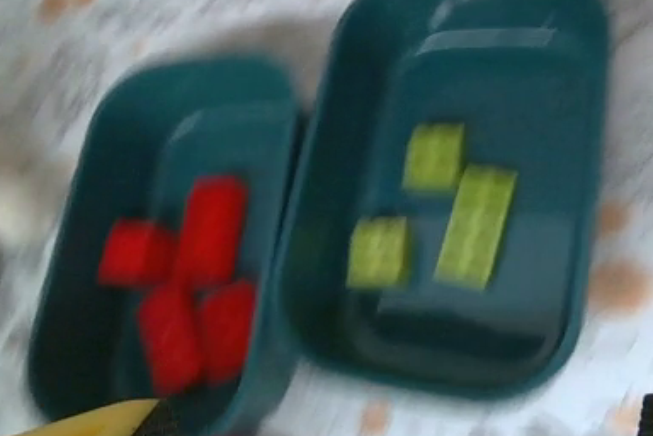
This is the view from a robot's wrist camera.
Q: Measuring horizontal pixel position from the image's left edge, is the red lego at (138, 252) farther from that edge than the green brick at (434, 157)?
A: No
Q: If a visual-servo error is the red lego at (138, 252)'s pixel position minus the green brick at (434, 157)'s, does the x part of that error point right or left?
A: Left
